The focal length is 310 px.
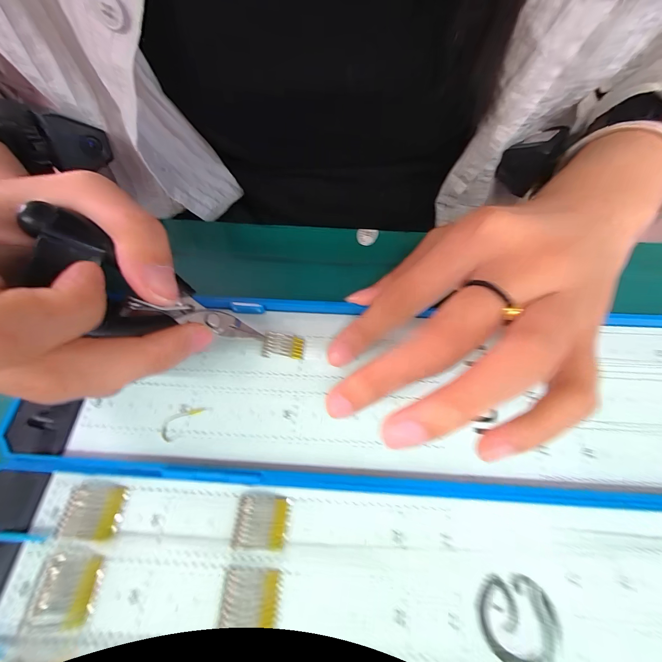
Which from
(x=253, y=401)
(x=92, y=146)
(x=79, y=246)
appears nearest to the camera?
(x=79, y=246)

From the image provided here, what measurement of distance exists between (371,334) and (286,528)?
9.2 cm

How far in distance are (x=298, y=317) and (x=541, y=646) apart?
0.167m

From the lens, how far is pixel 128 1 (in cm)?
13.8

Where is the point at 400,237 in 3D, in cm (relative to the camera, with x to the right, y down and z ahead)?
(4.3, -5.8, 19.3)

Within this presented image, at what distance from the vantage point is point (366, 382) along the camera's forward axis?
0.381 feet

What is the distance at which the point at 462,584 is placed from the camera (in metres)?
0.121

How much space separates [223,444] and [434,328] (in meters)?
0.107

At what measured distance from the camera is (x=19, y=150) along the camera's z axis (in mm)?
174

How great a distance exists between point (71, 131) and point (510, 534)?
0.303 m

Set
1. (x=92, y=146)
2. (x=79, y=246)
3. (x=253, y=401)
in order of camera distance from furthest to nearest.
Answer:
(x=92, y=146) → (x=253, y=401) → (x=79, y=246)

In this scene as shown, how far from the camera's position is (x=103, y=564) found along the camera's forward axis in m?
0.123

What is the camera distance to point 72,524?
0.124 metres

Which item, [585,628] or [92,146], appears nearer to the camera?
[585,628]

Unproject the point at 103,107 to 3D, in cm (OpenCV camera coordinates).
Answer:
(-14.1, -13.9, 19.1)

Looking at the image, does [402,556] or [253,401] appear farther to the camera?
[253,401]

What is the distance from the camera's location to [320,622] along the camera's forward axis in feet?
0.379

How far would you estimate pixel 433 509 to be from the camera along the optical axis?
0.132 meters

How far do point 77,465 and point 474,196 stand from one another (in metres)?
0.311

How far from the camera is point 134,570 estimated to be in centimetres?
12.2

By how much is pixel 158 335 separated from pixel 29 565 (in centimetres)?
10.8

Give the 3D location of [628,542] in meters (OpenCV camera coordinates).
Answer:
(0.121, 0.086, 0.125)
